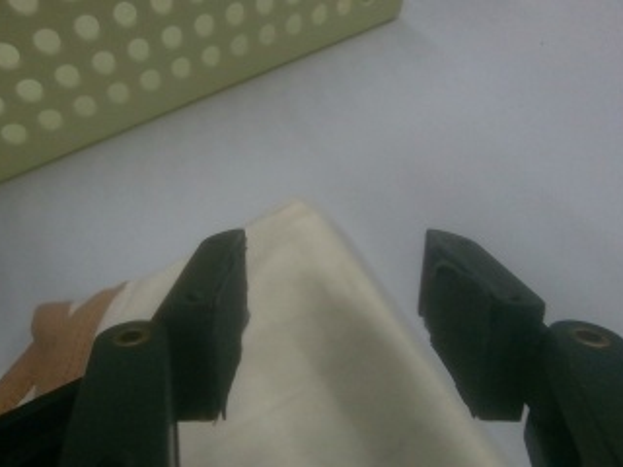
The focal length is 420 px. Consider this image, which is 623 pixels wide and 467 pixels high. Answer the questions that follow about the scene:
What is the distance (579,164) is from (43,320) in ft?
0.72

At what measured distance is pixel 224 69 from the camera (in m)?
0.20

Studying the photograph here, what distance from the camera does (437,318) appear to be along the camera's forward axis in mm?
92

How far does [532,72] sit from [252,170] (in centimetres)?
15.2

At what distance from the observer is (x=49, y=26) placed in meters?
0.15

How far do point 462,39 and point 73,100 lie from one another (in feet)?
0.65

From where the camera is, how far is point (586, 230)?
16.8cm

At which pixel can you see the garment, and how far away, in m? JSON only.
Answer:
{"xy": [324, 372], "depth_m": 0.139}

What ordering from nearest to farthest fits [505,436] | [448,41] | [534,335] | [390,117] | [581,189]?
[534,335] < [505,436] < [581,189] < [390,117] < [448,41]

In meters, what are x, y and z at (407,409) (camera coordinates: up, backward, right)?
(-0.055, -0.132, 0.030)

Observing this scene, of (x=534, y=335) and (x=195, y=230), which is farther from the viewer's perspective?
(x=195, y=230)

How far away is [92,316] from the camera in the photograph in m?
0.12

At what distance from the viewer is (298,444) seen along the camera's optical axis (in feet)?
0.42

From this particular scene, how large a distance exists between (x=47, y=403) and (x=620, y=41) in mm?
294

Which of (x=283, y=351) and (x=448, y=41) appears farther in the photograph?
(x=448, y=41)

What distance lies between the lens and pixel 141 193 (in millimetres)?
180

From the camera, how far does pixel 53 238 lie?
16.8 centimetres

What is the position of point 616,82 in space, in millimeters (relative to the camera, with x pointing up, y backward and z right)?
(75, -213, 150)
